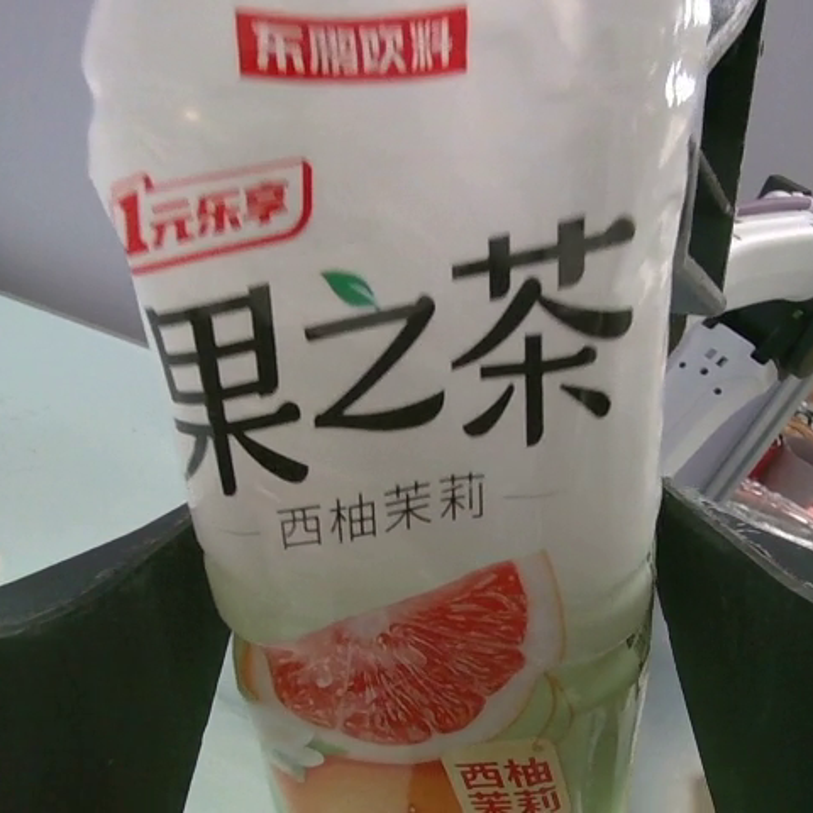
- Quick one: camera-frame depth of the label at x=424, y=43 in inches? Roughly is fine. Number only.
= 3
